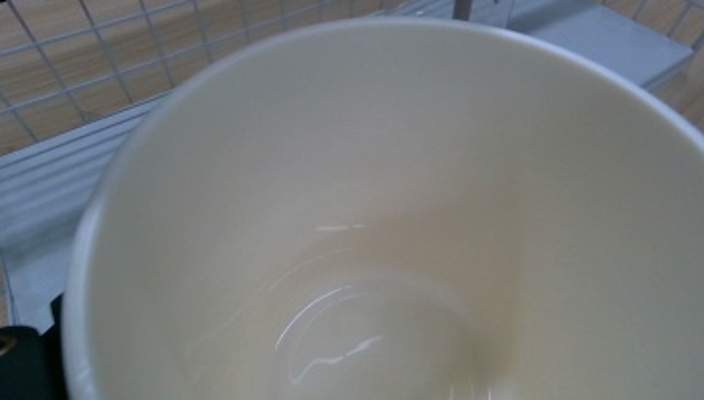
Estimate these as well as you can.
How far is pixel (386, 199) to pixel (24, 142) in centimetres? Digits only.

23.1

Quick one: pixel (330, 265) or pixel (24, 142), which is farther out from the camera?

pixel (24, 142)

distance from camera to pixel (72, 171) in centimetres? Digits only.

20.3

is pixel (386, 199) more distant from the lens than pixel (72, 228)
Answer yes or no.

no

